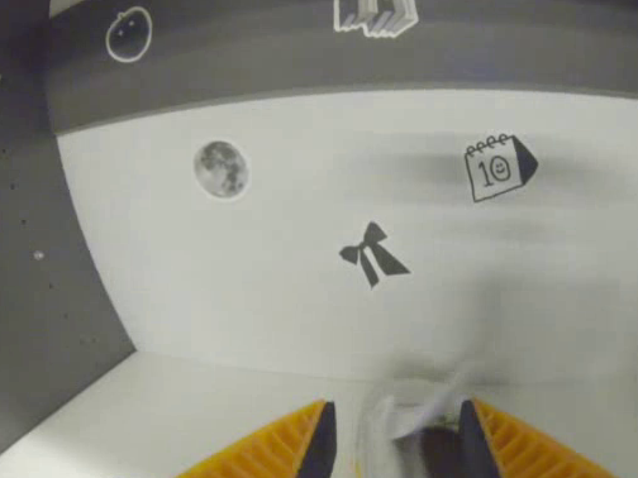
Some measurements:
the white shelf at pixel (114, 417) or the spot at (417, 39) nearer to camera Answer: the spot at (417, 39)
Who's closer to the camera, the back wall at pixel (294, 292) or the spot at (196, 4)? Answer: the spot at (196, 4)
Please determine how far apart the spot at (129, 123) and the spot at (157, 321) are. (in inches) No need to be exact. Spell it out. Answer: eight inches
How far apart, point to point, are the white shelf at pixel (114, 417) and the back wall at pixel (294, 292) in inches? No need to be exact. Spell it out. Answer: eight inches
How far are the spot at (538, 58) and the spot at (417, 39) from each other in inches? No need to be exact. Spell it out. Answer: three inches
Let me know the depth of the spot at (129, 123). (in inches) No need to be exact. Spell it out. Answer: ten inches
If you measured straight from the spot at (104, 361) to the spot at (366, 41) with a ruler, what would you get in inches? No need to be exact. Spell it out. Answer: fifteen inches
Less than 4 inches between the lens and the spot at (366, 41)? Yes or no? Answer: no
